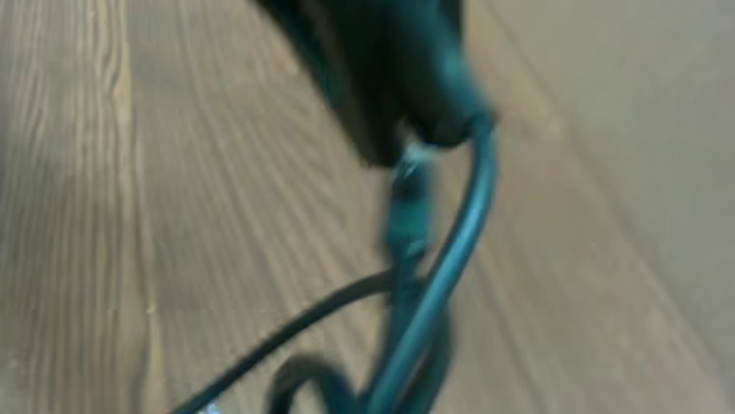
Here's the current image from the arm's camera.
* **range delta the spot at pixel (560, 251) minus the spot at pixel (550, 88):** -151 mm.
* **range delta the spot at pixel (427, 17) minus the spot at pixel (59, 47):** -305 mm.
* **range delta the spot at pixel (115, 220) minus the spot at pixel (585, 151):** -247 mm.
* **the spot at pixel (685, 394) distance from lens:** 446 mm.
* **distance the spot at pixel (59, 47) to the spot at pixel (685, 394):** 455 mm.
